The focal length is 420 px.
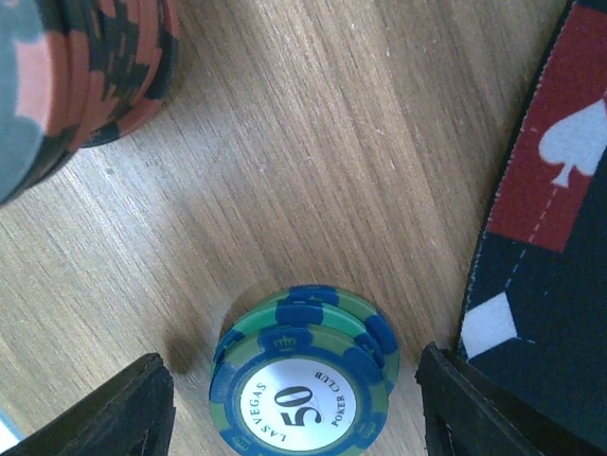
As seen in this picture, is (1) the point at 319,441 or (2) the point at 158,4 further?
(1) the point at 319,441

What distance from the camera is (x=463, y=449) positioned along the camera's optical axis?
80mm

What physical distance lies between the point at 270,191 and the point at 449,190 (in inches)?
1.44

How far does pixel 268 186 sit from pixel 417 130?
32 mm

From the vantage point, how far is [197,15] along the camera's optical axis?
7.5 centimetres

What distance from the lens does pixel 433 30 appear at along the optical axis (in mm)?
76

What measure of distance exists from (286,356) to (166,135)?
1.99 inches

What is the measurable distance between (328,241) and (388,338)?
0.085ft

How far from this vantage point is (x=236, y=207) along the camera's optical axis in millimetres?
87

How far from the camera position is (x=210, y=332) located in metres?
0.097

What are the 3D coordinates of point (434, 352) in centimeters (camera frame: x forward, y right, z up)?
(9.2, 2.9, -2.8)

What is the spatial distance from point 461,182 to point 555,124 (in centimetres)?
2.0

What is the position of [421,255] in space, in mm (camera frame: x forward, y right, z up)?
(90, 25, -6)

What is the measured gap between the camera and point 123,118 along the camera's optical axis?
7.1cm

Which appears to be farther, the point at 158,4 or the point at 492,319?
the point at 492,319

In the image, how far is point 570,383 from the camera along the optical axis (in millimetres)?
97

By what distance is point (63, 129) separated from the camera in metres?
0.045

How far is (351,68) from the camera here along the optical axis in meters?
0.078

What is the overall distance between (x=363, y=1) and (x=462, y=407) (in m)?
0.076

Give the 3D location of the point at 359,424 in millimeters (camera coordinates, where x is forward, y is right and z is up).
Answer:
(87, 12, -42)
